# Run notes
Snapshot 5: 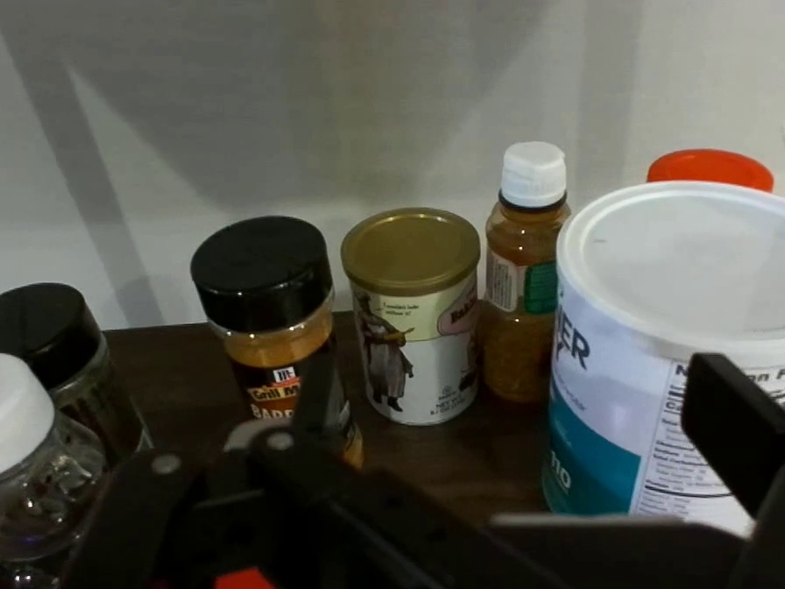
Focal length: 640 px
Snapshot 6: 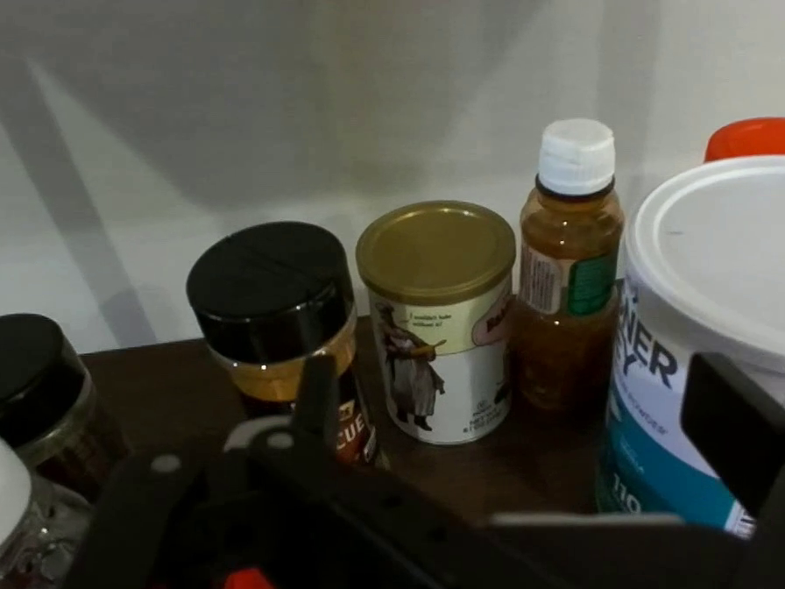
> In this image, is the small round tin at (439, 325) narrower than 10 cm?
yep
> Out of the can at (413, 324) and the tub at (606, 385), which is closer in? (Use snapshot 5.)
tub
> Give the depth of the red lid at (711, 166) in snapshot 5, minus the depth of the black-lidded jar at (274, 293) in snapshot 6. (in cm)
8.5
